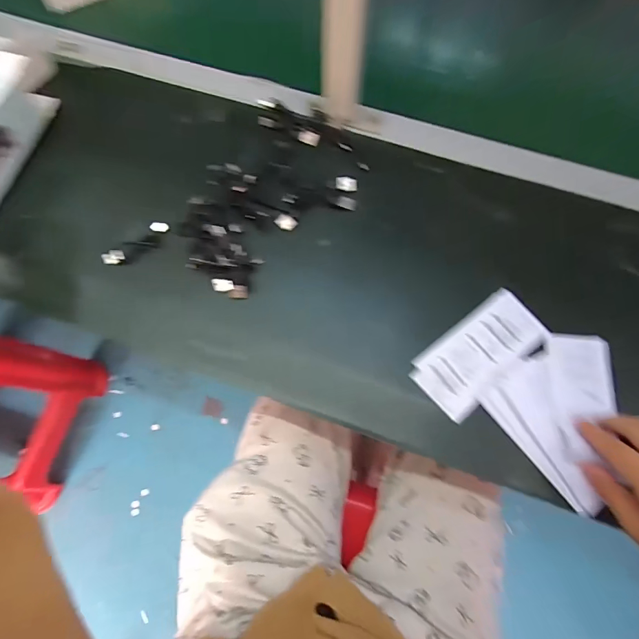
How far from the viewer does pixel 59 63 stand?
0.470 meters

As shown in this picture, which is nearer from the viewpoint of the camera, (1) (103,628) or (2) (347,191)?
(2) (347,191)

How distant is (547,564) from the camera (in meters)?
1.076

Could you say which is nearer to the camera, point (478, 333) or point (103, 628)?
point (478, 333)

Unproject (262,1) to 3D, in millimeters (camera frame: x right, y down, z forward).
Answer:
(-89, -489, 595)

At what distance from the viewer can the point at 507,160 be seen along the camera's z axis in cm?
36.8

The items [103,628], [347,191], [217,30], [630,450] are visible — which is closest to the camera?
[630,450]

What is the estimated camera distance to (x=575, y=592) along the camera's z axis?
1016mm

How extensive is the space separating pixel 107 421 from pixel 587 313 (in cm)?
112.5

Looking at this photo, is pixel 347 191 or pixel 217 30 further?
pixel 217 30

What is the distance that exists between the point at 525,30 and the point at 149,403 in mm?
1554

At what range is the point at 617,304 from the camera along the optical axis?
37.6 cm

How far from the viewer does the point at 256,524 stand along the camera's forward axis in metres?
0.438

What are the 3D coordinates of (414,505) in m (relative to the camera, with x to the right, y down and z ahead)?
(0.116, 0.225, 0.468)

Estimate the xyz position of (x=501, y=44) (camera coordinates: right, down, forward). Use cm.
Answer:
(58.2, -87.9, 123.5)

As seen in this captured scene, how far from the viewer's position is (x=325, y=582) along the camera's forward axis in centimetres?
39.6

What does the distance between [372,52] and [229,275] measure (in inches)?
59.92

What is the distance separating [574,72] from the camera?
1105mm

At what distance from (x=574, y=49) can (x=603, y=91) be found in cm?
14.2

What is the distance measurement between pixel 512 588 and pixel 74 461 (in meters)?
1.300

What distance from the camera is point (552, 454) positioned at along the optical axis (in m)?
0.325

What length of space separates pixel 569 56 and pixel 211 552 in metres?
1.459

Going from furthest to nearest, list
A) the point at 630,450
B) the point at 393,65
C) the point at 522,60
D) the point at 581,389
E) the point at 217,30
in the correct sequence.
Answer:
the point at 393,65 → the point at 522,60 → the point at 217,30 → the point at 581,389 → the point at 630,450
